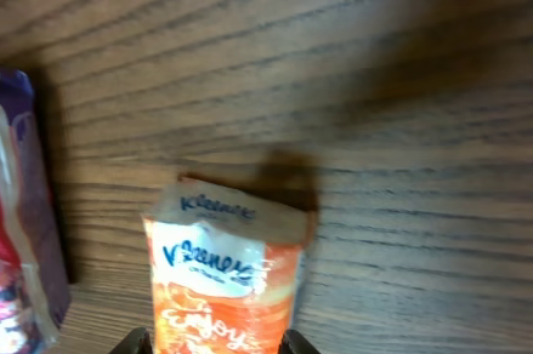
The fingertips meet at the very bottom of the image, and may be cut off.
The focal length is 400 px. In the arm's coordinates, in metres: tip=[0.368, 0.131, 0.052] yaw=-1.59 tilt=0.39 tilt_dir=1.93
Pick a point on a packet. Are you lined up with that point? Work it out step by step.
Packet: pixel (228, 238)
Going straight down, the gripper lands at: (248, 272)
Gap right in the picture ≈ -0.007 m
Gap up in the picture ≈ 0.010 m
Picture right, in the arm's axes = (cos(yaw), sin(yaw)) = (cos(-1.59), sin(-1.59)) = (-0.019, -1.000)
Picture up, in the arm's axes = (-sin(yaw), cos(yaw)) = (1.000, -0.019)
Move = gap right × picture right + gap up × picture up = -0.007 × (-0.019, -1.000) + 0.010 × (1.000, -0.019) = (0.010, 0.007) m
Target = tip + move = (0.368, 0.131) + (0.010, 0.007) = (0.378, 0.138) m
Distance to move = √(0.010² + 0.007²) = 0.012 m
Lined up (within 0.02 m)? 0.012 < 0.02, so yes
